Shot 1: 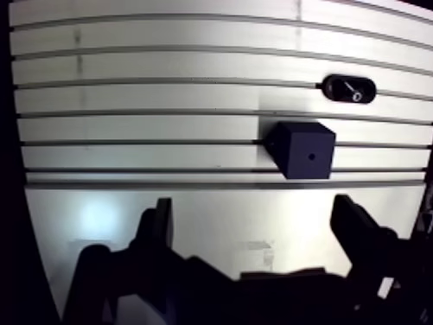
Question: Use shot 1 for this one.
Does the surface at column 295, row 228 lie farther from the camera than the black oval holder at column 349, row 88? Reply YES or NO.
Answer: YES

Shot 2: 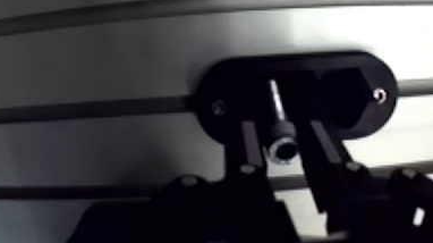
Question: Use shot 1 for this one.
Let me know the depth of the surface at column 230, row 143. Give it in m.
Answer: About 0.546 metres

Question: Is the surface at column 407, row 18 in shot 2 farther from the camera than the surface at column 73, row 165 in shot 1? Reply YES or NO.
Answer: NO

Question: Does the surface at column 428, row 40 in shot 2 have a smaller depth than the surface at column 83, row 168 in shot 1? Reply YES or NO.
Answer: YES

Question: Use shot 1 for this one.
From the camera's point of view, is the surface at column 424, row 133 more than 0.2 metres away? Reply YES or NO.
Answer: YES

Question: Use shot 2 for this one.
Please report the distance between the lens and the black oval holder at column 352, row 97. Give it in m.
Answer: About 0.203 metres

